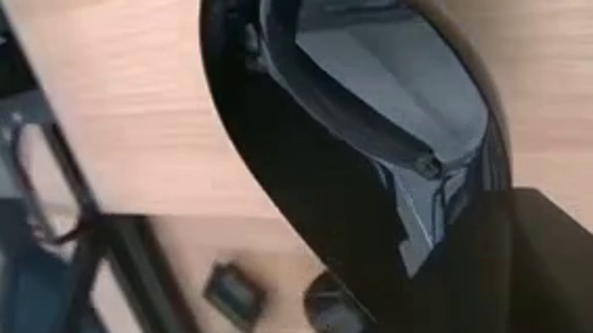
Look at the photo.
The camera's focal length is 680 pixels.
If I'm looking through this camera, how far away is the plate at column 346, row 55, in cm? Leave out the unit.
12.2
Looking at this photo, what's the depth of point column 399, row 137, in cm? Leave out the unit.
12.0
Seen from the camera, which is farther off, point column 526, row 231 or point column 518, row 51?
point column 518, row 51
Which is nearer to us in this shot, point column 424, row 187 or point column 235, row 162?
point column 424, row 187
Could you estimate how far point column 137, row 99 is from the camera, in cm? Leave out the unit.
34.7
